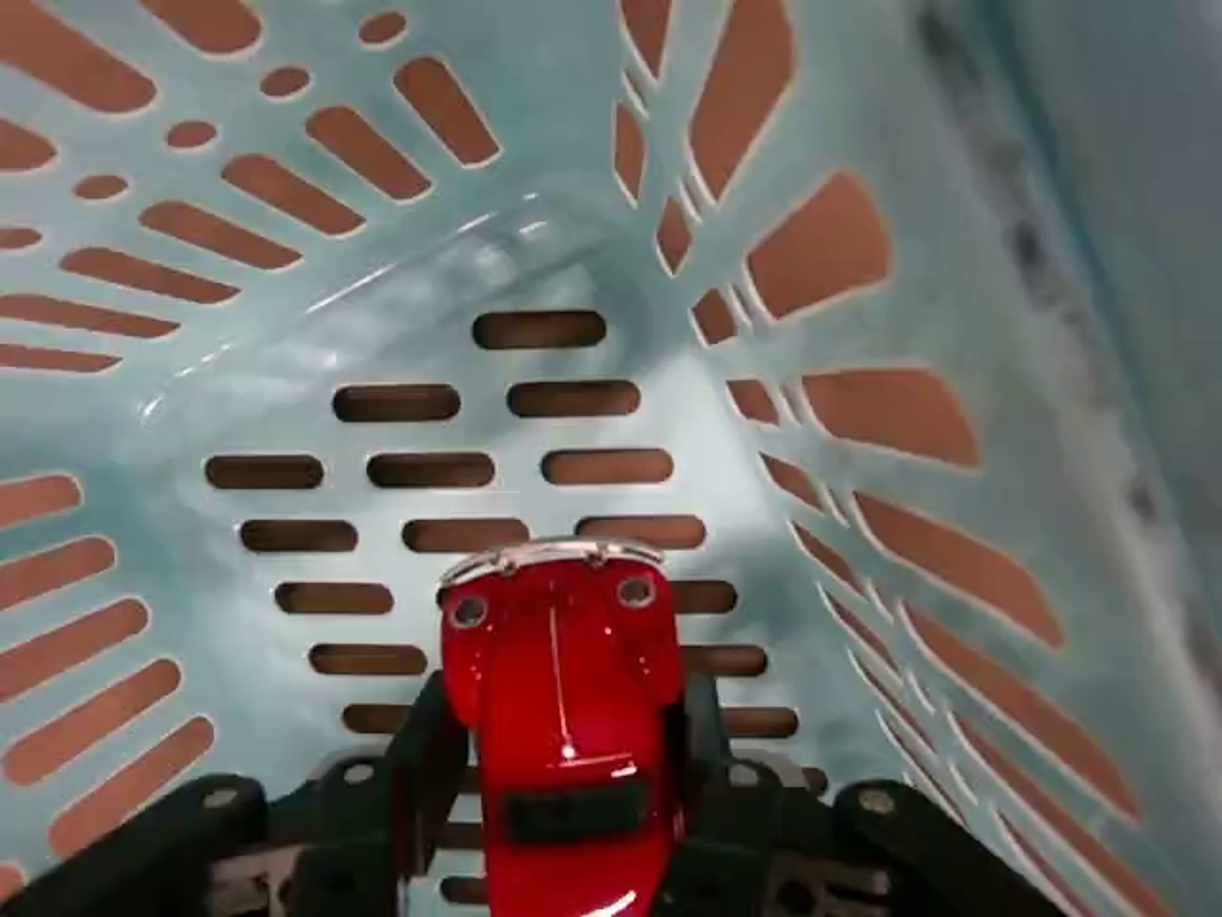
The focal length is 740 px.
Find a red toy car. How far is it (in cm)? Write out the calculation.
Location: (562, 667)
Opposite edges: (473, 732), (672, 724)
Span in pixels = sqrt((672 - 473)**2 + (732 - 724)**2) = 199 px
True span ~ 3.4 cm
Depth = focal length * true span / span in pixels = 740 * 3.4 / 199 = 12.6 cm
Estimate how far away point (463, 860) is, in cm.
23.4
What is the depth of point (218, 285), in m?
0.183
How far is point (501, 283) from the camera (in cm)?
20.6
